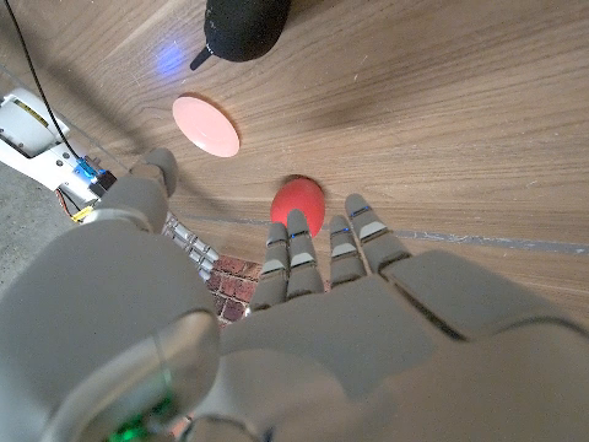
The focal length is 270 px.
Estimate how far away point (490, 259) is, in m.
0.355
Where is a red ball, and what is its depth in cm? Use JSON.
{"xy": [298, 195], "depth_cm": 35.9}
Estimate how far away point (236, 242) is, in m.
0.783
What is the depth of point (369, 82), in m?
0.230
